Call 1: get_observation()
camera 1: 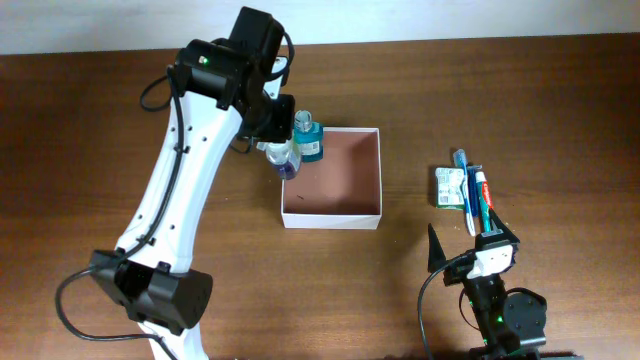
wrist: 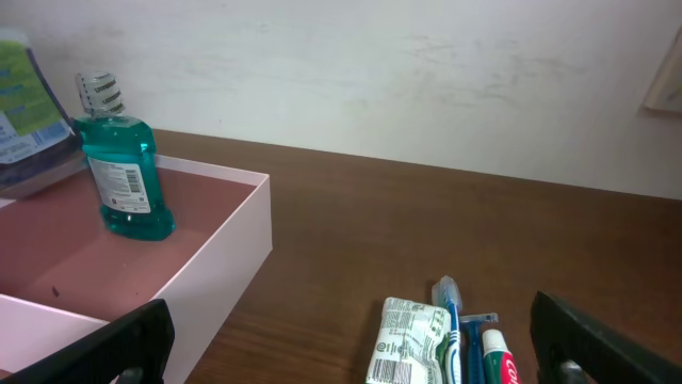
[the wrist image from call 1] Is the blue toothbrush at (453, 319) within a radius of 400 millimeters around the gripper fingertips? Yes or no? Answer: yes
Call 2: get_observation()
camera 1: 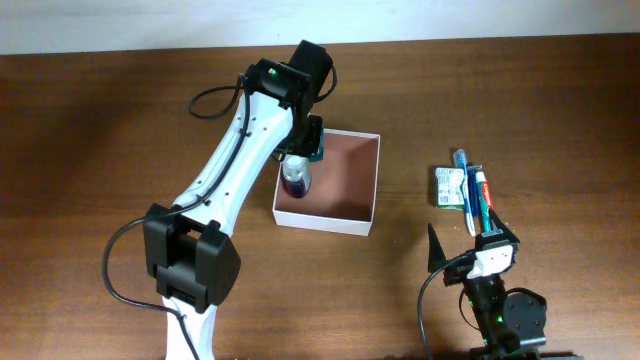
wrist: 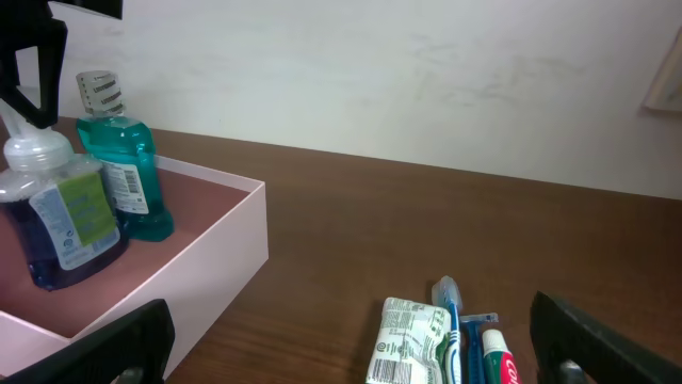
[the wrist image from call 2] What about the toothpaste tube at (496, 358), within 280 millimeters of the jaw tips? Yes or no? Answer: yes
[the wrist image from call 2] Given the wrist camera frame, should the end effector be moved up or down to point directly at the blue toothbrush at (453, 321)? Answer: To be aimed dead at the blue toothbrush at (453, 321), I should move in my camera view down.
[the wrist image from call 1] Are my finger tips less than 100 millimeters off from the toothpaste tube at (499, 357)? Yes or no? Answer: no
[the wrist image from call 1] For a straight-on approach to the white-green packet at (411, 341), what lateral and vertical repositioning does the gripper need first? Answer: For the TCP to aim directly at the white-green packet at (411, 341), the required in-plane correction is 53 millimeters right and 132 millimeters down.
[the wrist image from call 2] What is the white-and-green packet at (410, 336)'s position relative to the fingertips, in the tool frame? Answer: The displacement from the fingertips to the white-and-green packet at (410, 336) in the end-effector frame is 53 millimeters right, 131 millimeters down and 114 millimeters forward.
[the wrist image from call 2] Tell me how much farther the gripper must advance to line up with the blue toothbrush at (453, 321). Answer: The forward distance from the fingertips along the approach axis to the blue toothbrush at (453, 321) is 145 millimeters.
